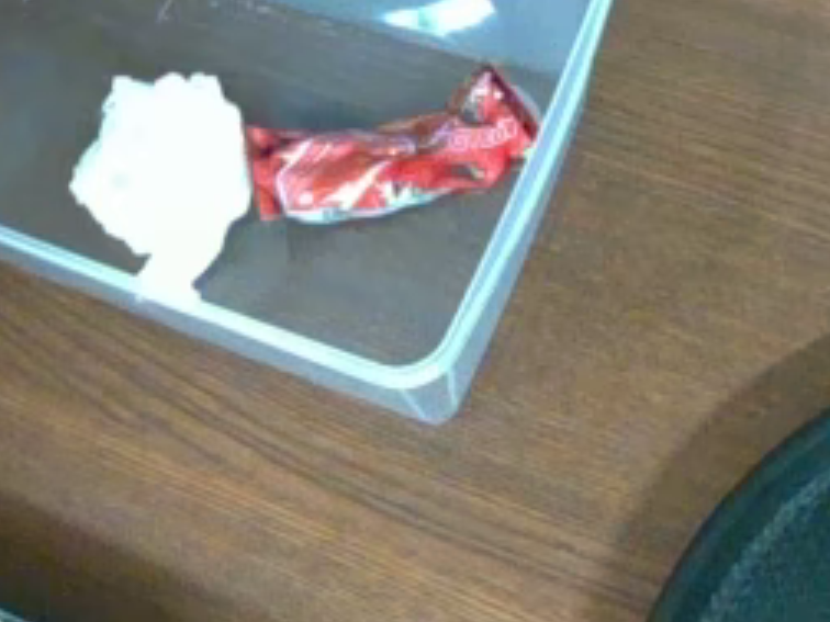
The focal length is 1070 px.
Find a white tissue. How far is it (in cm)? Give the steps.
Pixel: (159, 185)
Endpoints: (135, 250), (209, 78)
Size in pixels = √((209 − 135)² + (250 − 78)²) = 187 px
Actual size ≈ 7.8 cm
Distance = focal length × actual size ÷ size in pixels = 1070 × 7.8 ÷ 187 = 44.6 cm
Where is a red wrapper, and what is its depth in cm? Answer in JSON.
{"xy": [357, 172], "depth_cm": 43.2}
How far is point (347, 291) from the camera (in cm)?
44.1
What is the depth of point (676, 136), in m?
0.453
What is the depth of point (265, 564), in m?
0.404
